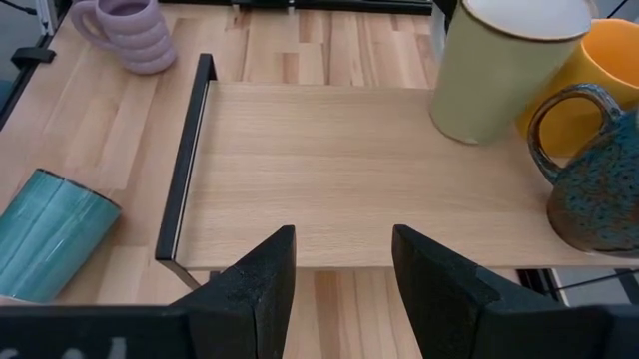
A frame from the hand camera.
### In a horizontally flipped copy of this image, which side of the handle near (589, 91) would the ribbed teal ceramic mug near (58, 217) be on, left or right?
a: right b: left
a

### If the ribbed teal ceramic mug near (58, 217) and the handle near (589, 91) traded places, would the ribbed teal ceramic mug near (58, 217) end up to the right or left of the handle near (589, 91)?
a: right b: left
a

